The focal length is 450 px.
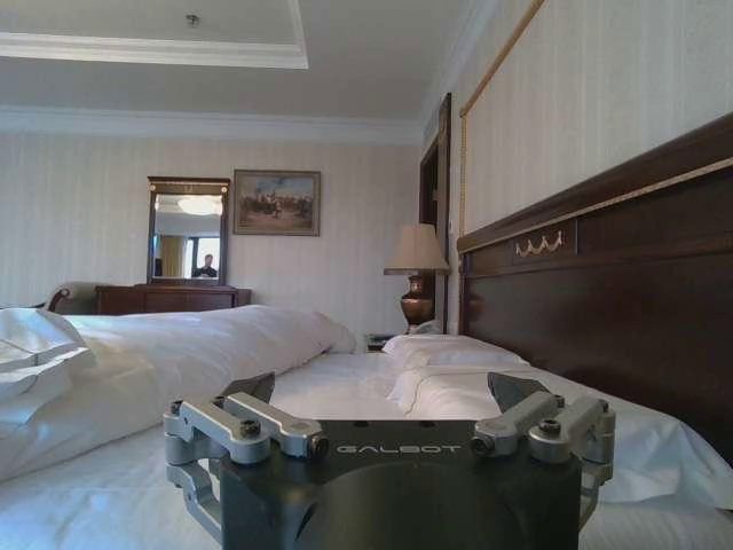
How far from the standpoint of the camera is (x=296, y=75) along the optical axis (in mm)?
3317

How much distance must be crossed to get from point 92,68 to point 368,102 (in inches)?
82.34

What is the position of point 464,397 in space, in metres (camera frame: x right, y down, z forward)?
(0.207, 0.239, 0.888)

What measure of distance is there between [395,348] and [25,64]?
340.0cm

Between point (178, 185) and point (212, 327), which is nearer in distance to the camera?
point (212, 327)

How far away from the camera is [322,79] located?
339.5 cm

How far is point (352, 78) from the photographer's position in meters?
3.37

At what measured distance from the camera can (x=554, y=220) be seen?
1322 mm

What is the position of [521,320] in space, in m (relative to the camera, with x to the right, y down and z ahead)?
(0.581, 0.156, 1.611)

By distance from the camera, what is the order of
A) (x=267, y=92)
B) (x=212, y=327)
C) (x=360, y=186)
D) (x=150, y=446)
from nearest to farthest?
(x=150, y=446), (x=212, y=327), (x=267, y=92), (x=360, y=186)

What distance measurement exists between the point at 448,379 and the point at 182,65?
314.3 cm

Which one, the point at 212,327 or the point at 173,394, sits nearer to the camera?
the point at 173,394

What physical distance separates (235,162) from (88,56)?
4.417 ft

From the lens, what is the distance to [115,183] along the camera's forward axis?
407.5cm

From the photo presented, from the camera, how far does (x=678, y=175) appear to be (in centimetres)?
84.7

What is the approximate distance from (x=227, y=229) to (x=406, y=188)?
66.26 inches

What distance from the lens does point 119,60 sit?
3.13 metres

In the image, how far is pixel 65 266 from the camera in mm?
4037

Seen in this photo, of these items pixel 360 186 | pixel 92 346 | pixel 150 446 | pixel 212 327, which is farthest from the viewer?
pixel 360 186

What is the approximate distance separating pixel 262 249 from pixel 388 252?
1.15 m

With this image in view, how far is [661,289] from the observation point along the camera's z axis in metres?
0.90

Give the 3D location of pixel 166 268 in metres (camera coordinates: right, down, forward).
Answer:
(-1.752, -0.075, 4.044)

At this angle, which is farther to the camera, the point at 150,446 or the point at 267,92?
the point at 267,92
